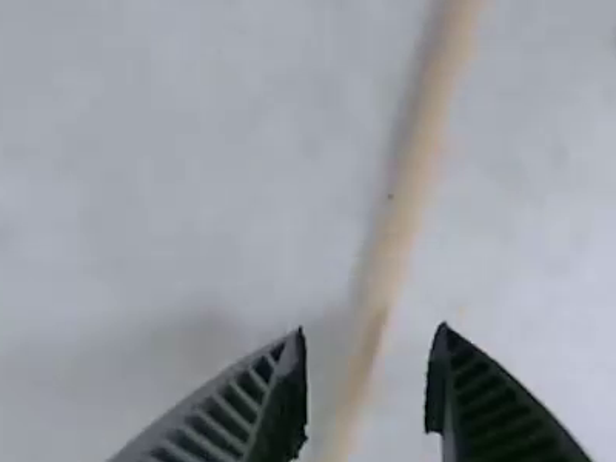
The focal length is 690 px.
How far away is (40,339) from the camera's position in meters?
0.18

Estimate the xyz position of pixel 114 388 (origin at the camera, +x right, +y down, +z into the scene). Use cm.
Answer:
(-5.0, 4.1, 18.5)

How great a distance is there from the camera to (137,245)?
0.17 metres

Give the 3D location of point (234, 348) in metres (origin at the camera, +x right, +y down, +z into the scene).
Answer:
(-0.019, 0.031, 0.186)

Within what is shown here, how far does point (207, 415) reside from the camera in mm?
105

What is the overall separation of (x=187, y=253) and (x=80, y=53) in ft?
0.17

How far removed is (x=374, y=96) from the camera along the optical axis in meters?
0.16

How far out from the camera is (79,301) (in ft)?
0.57

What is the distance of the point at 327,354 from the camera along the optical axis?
191mm

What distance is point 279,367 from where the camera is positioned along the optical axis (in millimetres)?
119

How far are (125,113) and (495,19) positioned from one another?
8.5cm

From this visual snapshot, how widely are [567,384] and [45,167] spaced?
0.15 metres

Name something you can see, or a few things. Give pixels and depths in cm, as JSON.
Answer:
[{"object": "chopstick", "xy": [413, 157], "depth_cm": 16.8}]

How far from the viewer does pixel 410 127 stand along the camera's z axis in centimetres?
16.4

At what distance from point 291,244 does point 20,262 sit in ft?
0.21
